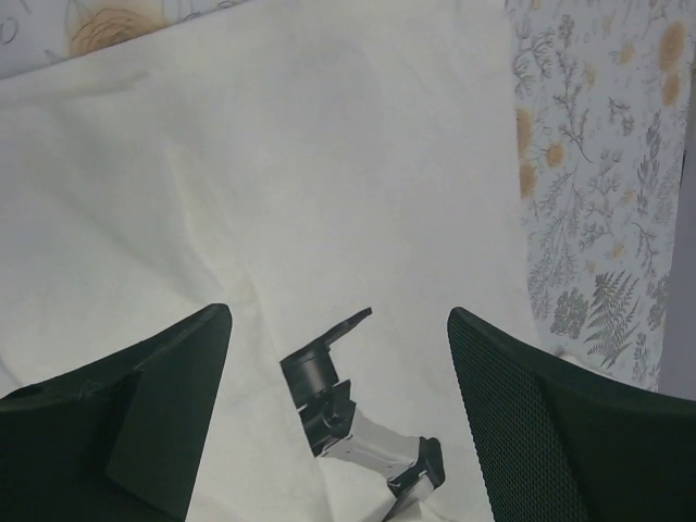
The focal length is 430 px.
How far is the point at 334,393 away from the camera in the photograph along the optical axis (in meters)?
0.318

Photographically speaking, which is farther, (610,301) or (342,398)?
(610,301)

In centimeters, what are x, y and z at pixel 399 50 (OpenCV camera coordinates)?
(3.6, -13.0, 25.7)

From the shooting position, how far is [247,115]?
0.747ft

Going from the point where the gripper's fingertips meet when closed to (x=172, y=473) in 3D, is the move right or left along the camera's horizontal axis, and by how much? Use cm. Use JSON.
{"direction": "left", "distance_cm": 3.9}

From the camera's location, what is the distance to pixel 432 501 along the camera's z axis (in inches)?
16.87

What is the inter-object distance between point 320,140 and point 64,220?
0.140 metres

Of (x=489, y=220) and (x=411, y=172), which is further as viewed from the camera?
(x=489, y=220)

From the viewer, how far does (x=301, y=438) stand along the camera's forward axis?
12.53 inches

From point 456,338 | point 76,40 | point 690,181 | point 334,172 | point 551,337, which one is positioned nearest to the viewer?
point 456,338

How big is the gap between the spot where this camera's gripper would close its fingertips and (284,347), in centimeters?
14.5

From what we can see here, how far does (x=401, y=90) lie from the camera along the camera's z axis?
0.875 feet

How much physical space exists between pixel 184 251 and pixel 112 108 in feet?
0.258

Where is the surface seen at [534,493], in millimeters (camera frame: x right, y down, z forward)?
(38, 45, 83)

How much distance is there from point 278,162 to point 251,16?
0.243 feet

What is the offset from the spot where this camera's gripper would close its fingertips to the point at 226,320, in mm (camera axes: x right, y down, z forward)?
(-39, 2, 3)

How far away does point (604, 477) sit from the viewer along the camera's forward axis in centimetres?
6.2

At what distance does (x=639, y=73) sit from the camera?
0.371 metres

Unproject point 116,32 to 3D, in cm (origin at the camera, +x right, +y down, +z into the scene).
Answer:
(-10.0, -10.5, 19.0)

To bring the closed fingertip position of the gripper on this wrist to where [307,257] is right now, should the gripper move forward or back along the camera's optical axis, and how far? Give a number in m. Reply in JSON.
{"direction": "forward", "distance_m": 0.123}

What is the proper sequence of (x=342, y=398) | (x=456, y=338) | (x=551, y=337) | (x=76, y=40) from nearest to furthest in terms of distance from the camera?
(x=456, y=338) < (x=76, y=40) < (x=342, y=398) < (x=551, y=337)

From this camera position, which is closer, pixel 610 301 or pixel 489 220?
pixel 489 220

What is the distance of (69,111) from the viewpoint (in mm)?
191

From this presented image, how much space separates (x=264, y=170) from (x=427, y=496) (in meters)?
0.361

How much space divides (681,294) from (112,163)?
0.642 meters

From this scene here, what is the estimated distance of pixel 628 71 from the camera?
362mm

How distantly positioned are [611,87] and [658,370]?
44.0cm
